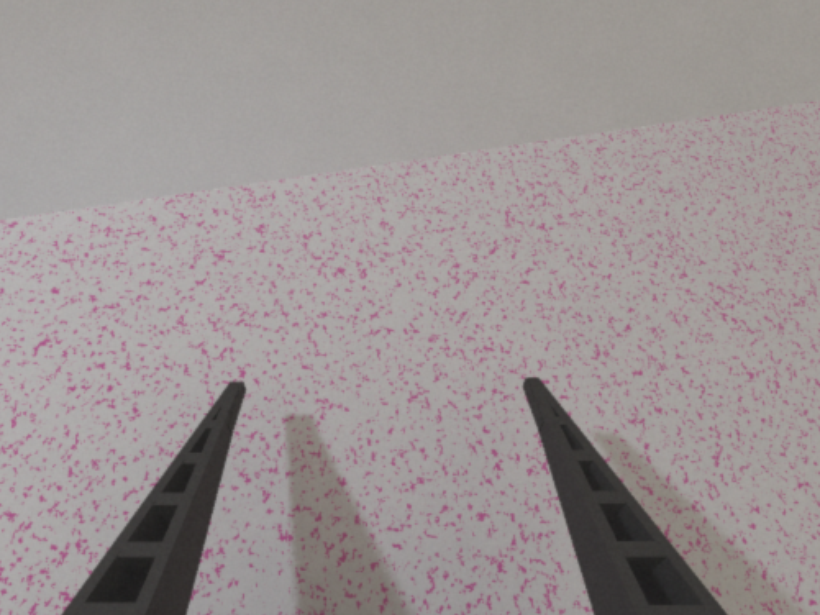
**Question:** Going 0.02 m along the direction the fingers point: short of the spot at pixel (312, 323) still?
**Answer:** yes

**Question:** What is the lateral distance, with direction, from the gripper tips to the spot at pixel (58, 227)? A rough figure will do.
**Answer:** left 0.14 m

**Question:** Give the lateral move that would center the gripper on the spot at pixel (814, 110). A rough figure will do.
**Answer:** right 0.27 m

**Question:** Lateral shift needed to align the end effector with the spot at pixel (312, 323)? A rough figure will do.
**Answer:** left 0.03 m

**Question:** What distance along the pointing axis separates the jaws from the spot at pixel (814, 110)? A rough figure will do.
**Answer:** around 0.18 m

